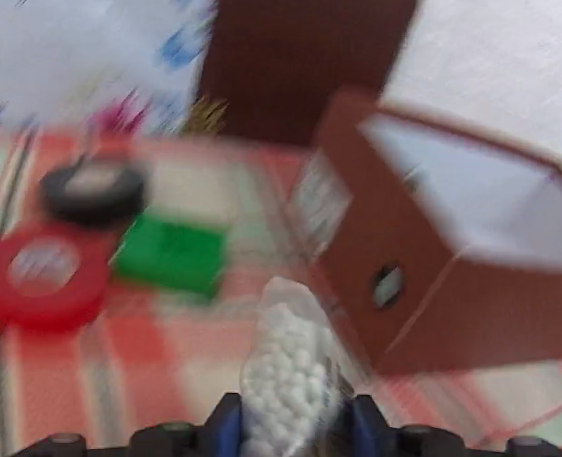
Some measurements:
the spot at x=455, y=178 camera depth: 42.5 centimeters
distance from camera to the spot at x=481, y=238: 46.7 centimeters
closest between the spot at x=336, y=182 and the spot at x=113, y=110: The spot at x=336, y=182
